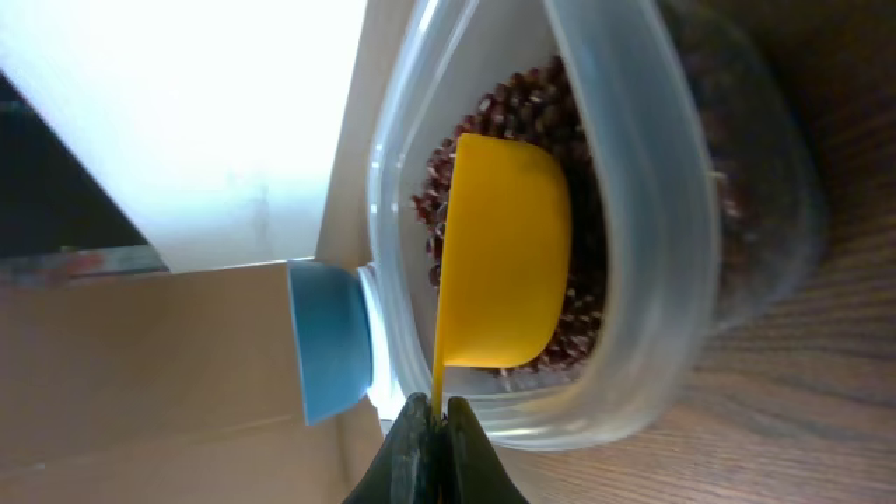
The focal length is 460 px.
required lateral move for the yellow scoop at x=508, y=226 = right
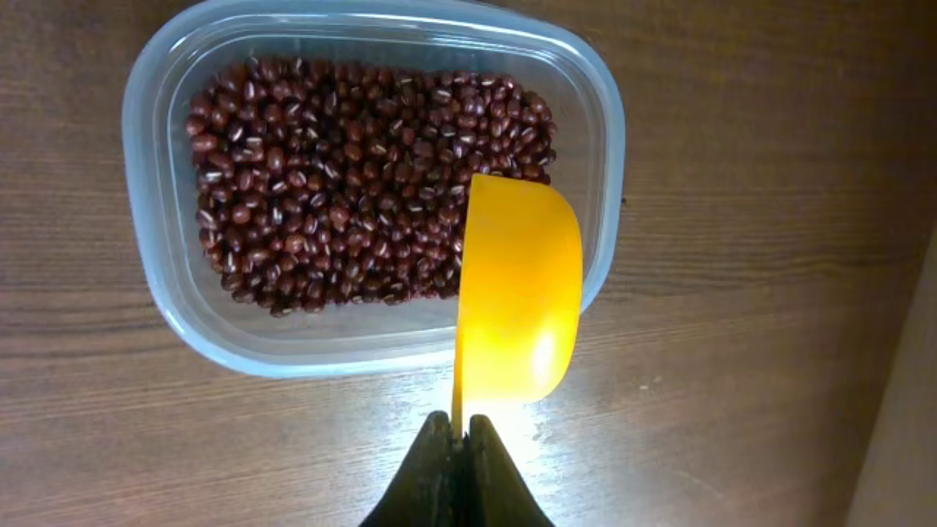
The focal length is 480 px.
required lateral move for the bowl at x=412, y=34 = left
